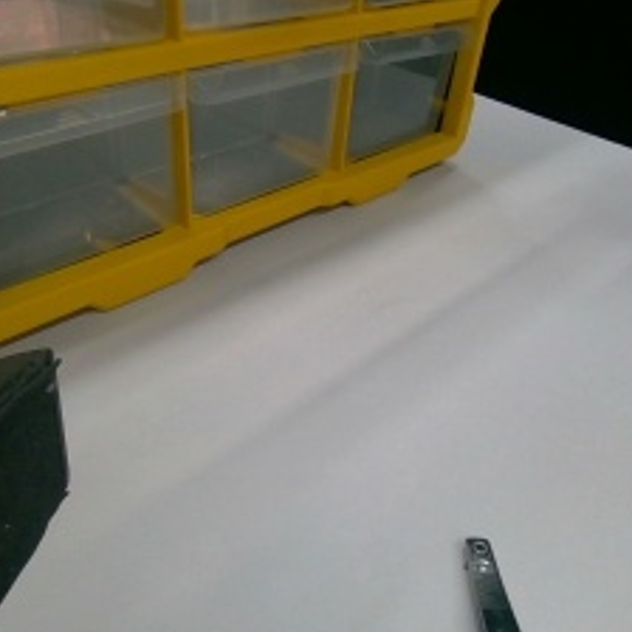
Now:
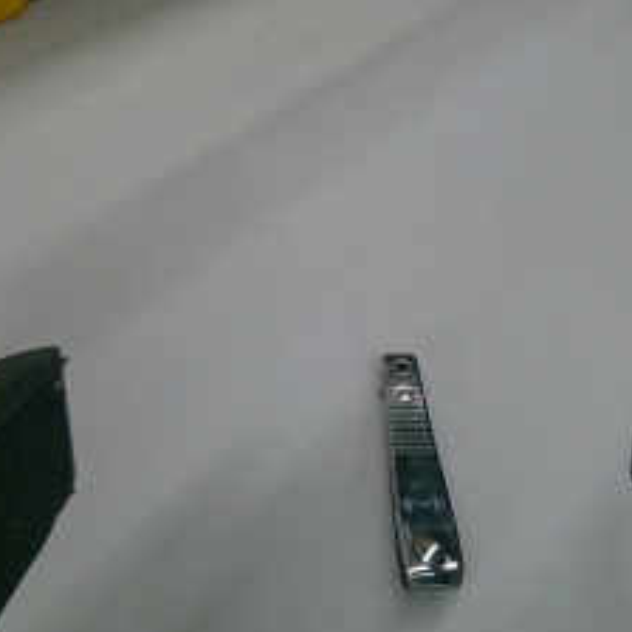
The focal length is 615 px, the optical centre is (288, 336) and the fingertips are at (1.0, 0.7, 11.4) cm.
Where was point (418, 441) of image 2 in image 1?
[497, 600]
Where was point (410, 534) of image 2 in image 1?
out of view
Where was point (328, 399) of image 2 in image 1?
[427, 570]
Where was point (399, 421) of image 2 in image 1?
[481, 586]
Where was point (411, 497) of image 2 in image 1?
out of view
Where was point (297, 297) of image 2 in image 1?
[400, 494]
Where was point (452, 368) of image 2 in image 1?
[522, 551]
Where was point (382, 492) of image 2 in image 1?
out of view
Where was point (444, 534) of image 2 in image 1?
out of view
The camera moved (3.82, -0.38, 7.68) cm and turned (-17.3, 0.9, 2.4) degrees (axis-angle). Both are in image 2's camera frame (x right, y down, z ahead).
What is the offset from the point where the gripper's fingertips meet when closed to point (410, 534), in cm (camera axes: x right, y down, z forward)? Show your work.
Match in image 1: out of view, so can't triangulate
Depth ≈ 12.9 cm
Right of the camera = (x - centre x) × depth / focal length = (410 - 288) × 12.9 / 615 = 2.6 cm
Down from the camera = (y - centre y) × depth / focal length = (534 - 336) × 12.9 / 615 = 4.2 cm
From the fingertips = (right, down, depth) - fingertips = (2.6, 4.2, 12.9) - (1.0, 0.7, 11.4) = (1.6, 3.5, 1.5) cm
If I closed now, would that point be between the fingertips? no
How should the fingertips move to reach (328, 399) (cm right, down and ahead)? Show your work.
Match in image 1: (427, 570)
Lens distortion: small
Without the rotation = (427, 570) rotated by (17.3, -0.9, -2.4) degrees = (414, 368)
Shift in x = 414 - 328 = 86 px
Pixels from centre = 414 - 288 = 126 px
Depth = (focal length × move right - pixels from centre × move ahead) / shift = (615 × 3.82 - 126 × 7.68) / 86 = (2349.3 - 967.68) / 86 = 1381.62 / 86 = 16.1 cm
Right of the camera = (x - centre x) × depth / focal length = (328 - 288) × 16.1 / 615 = 1.0 cm
Down from the camera = (y - centre y) × depth / focal length = (399 - 336) × 16.1 / 615 = 1.6 cm
From the fingertips = (right, down, depth) - fingertips = (1.0, 1.6, 16.1) - (1.0, 0.7, 11.4) = (0.0, 0.9, 4.7) cm
If I closed now, would that point be between the fingertips? no
